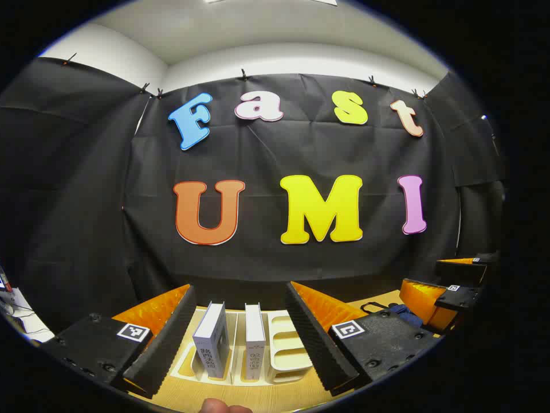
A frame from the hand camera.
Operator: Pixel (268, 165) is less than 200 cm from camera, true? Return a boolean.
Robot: true
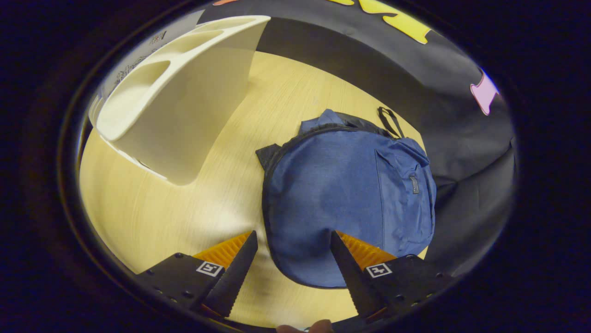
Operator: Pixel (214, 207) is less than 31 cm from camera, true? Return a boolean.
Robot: true
